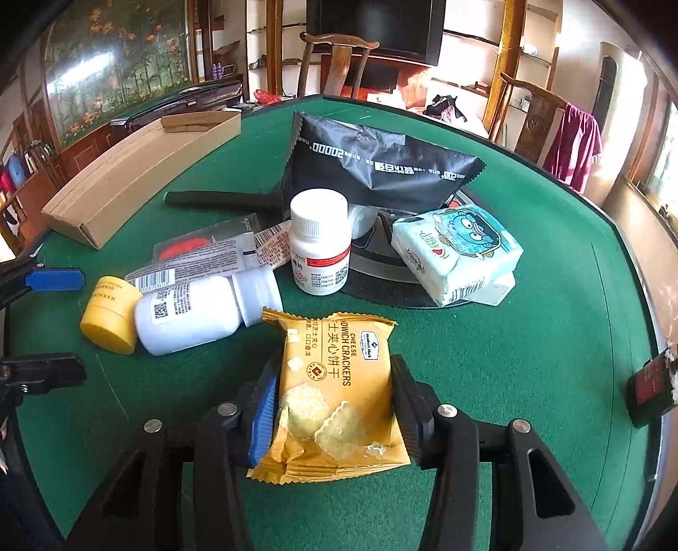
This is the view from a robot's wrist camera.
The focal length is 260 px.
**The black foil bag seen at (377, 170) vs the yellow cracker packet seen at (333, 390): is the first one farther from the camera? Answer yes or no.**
yes

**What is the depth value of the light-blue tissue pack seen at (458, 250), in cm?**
I'd say 13 centimeters.

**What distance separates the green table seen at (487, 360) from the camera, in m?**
It's about 0.13 meters away.

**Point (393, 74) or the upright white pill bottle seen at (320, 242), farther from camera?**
Probably point (393, 74).

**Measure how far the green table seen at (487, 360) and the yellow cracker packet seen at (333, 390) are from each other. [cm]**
The distance is about 10 centimeters.

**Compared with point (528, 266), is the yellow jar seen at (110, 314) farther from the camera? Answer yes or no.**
no

